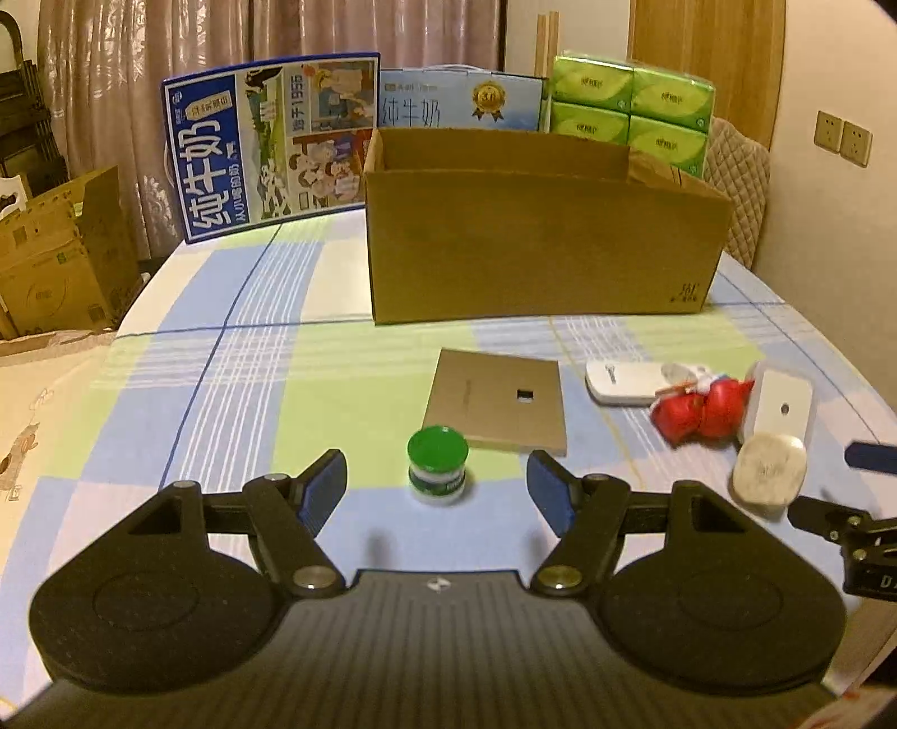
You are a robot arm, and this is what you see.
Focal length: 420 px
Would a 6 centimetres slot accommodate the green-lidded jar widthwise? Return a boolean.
True
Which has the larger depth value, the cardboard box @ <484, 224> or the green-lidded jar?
The cardboard box
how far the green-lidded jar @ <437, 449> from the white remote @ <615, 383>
14.3 centimetres
